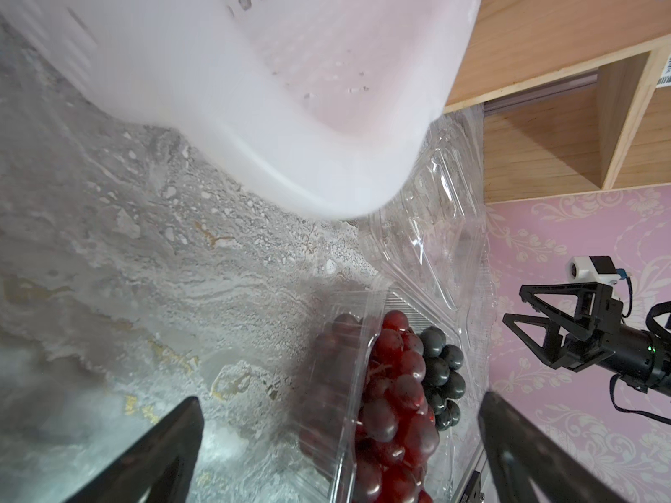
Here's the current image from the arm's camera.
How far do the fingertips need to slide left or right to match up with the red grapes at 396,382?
2.9 centimetres to the right, approximately.
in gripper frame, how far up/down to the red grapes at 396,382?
Go 3.9 centimetres down.
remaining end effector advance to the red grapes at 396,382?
4.1 centimetres or so.
